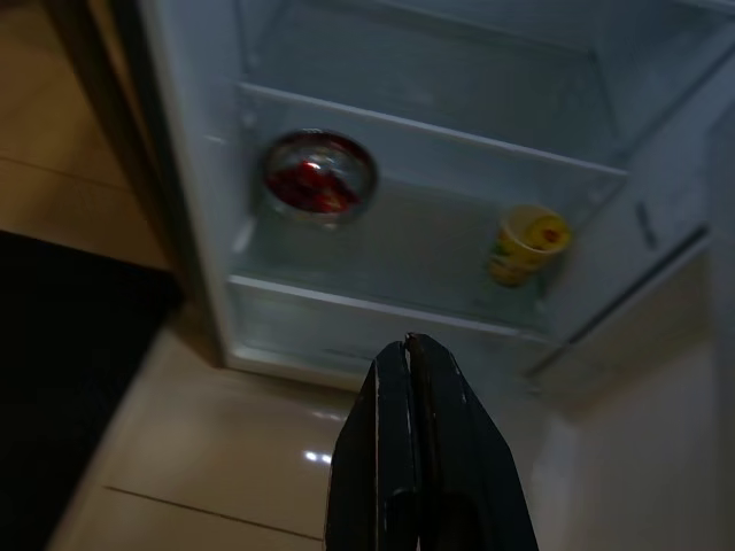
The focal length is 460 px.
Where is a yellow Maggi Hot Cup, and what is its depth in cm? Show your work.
Pixel: (534, 234)
Opposite edges: (489, 268), (556, 213)
Apparent size = sqrt((556 - 489)^2 + (268 - 213)^2) = 87 px
Physical size ≈ 11.0 cm
Distance from the camera = focal length * physical size / apparent size = 460 * 11.0 / 87 = 58.2 cm
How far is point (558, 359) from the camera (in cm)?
57.8
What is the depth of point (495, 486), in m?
0.068
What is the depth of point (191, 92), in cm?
37.7
